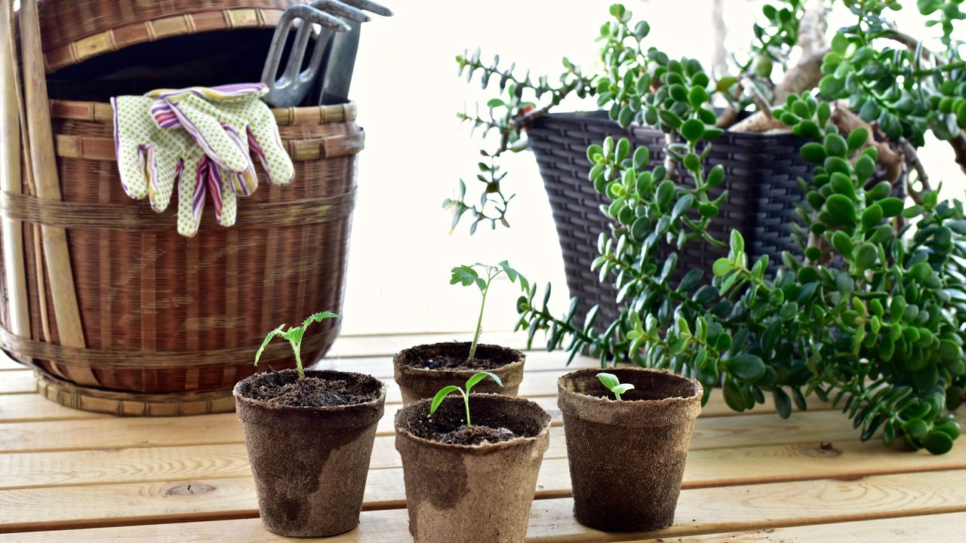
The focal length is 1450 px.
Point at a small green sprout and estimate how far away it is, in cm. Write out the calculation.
Location: (484, 288)
Edges: (466, 363), (492, 265)
Apparent span = √((492 − 466)² + (363 − 265)²) = 101 px
Actual span ≈ 6.5 cm
Depth = focal length × actual span / apparent span = 1450 × 6.5 / 101 = 93.3 cm
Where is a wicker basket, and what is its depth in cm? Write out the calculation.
Location: (740, 210)
Edges: (549, 196), (802, 194)
Apparent span = √((802 − 549)² + (196 − 194)²) = 253 px
Actual span ≈ 20.1 cm
Depth = focal length × actual span / apparent span = 1450 × 20.1 / 253 = 115.2 cm
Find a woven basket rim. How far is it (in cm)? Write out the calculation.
Location: (279, 114)
Edges: (50, 111), (355, 114)
Apparent span = √((355 − 50)² + (114 − 111)²) = 305 px
Actual span ≈ 22.6 cm
Depth = focal length × actual span / apparent span = 1450 × 22.6 / 305 = 107.4 cm
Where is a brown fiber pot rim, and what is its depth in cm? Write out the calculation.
Location: (482, 446)
Edges: (395, 426), (548, 426)
Apparent span = 548 − 395 = 153 px
Actual span ≈ 8.6 cm
Depth = focal length × actual span / apparent span = 1450 × 8.6 / 153 = 81.5 cm
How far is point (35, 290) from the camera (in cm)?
109.4
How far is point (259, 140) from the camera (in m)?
1.04
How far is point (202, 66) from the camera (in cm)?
121.0
